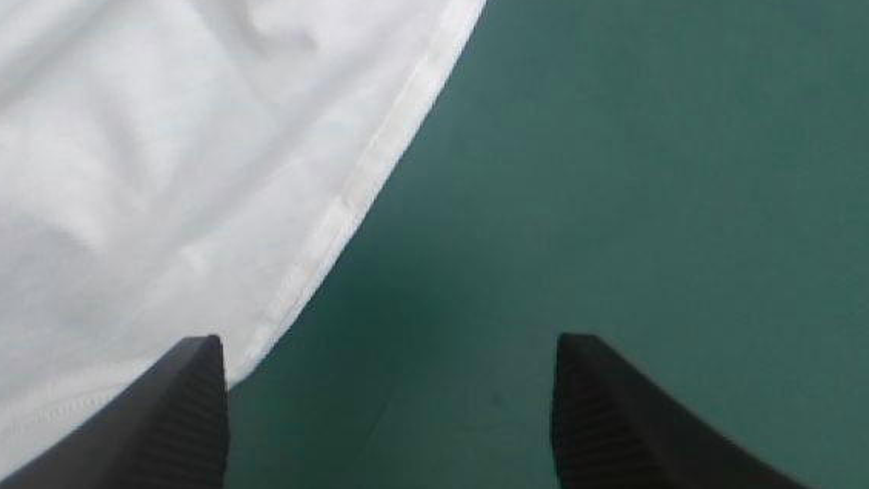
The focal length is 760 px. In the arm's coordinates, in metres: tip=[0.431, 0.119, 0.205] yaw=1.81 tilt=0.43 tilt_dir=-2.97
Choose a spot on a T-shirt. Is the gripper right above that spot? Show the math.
T-shirt: at (119, 165)
Where the gripper would land: (367, 317)
Error right in the picture ≈ -0.076 m
Error up in the picture ≈ 0.045 m
Picture right, in the arm's axes = (cos(yaw), sin(yaw)) = (cos(1.81), sin(1.81)) = (-0.237, 0.972)
Picture up, in the arm's axes = (-sin(yaw), cos(yaw)) = (-0.972, -0.237)
Move = error right × picture right + error up × picture up = -0.076 × (-0.237, 0.972) + 0.045 × (-0.972, -0.237) = (-0.026, -0.085) m
New position = tip + move = (0.431, 0.119) + (-0.026, -0.085) = (0.405, 0.034) m
Distance to move = √((-0.026)² + (-0.085)²) = 0.089 m
Lined up (within 0.02 m)? 0.089 ≥ 0.02, so no
